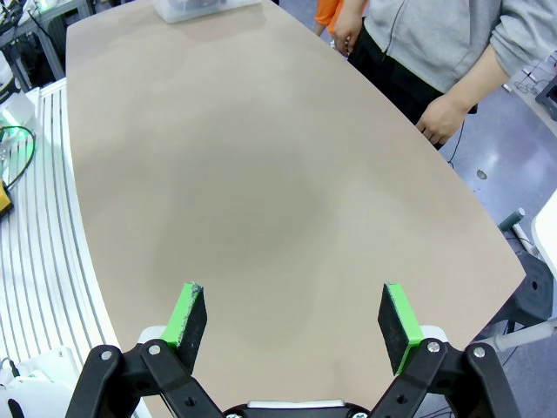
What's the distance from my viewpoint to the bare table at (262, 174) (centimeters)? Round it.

47 centimeters, roughly.

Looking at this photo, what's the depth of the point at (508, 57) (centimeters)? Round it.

44 centimeters.

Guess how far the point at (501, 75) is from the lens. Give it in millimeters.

I'd estimate 482 millimeters.

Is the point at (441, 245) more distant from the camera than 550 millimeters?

No

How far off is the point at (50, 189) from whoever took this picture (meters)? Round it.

I'd estimate 0.59 meters.

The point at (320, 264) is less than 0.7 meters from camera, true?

Yes

